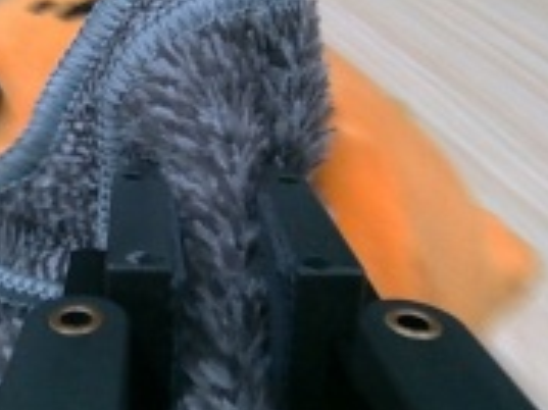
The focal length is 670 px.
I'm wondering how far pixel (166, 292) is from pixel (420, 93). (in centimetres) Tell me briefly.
It comes to 23.5 cm.
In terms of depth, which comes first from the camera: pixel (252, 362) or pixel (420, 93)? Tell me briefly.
Pixel (252, 362), I think.
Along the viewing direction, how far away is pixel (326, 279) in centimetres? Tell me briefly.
Depth: 7.7 cm.
